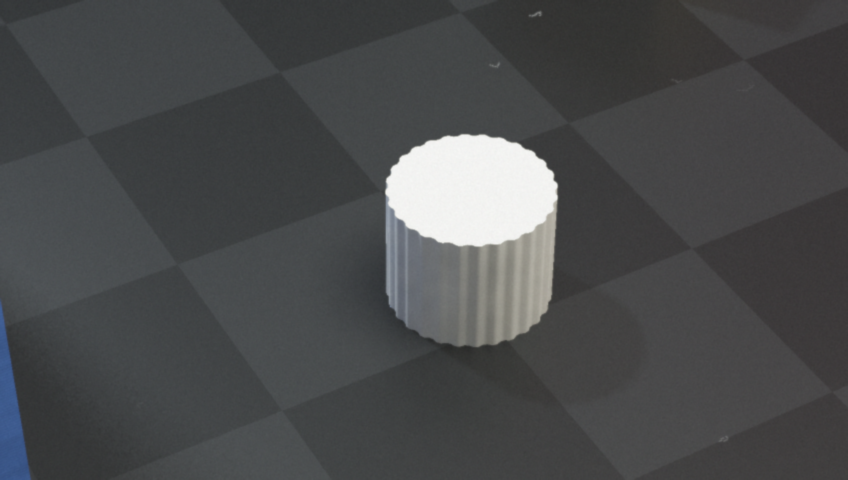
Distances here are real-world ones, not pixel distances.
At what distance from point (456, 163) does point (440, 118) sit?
55 mm

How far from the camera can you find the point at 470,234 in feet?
1.391

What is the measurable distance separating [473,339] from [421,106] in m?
0.078

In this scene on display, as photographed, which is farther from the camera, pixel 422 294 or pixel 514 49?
pixel 514 49

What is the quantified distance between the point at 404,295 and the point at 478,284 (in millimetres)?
19

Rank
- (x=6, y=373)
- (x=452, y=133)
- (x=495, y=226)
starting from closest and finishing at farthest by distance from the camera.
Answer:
1. (x=6, y=373)
2. (x=495, y=226)
3. (x=452, y=133)

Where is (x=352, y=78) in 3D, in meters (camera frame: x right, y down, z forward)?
(-0.016, -0.037, 0.505)

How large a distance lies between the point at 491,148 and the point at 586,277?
1.37 inches

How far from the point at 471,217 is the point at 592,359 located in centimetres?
3.8

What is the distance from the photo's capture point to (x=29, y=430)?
0.422 meters

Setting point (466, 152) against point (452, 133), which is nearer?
point (466, 152)

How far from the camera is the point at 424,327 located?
1.443 feet

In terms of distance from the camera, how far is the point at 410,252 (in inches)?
16.91

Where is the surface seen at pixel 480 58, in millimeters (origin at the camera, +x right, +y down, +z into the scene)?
(13, -42, 511)

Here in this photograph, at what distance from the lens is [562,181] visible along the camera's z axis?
47.8 centimetres

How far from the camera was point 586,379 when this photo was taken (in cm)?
43.3

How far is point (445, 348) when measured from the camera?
0.439 meters

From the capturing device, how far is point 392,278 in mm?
442

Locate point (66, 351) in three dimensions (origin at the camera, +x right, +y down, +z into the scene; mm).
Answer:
(-71, 22, 438)

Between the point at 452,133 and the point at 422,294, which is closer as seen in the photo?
the point at 422,294

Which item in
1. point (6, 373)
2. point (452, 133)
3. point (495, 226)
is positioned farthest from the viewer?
point (452, 133)

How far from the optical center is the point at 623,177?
479 mm
